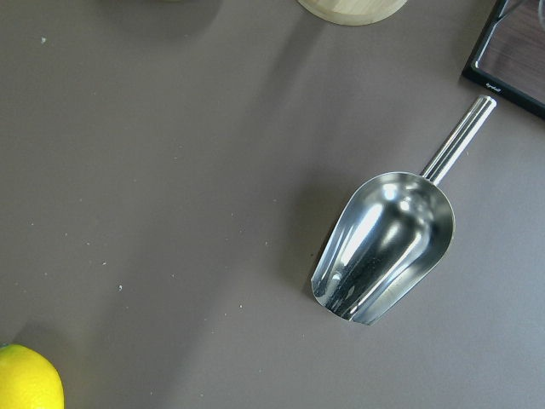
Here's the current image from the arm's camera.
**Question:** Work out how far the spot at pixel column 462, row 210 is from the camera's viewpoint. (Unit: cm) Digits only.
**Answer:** 39.6

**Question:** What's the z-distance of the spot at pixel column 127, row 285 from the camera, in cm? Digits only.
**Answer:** 36.9

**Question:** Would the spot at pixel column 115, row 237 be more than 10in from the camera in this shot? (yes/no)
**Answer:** Yes

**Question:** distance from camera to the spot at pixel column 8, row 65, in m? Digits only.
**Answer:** 0.387

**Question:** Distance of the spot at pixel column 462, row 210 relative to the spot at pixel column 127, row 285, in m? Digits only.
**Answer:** 0.336

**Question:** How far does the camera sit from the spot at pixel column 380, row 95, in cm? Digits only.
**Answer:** 40.5

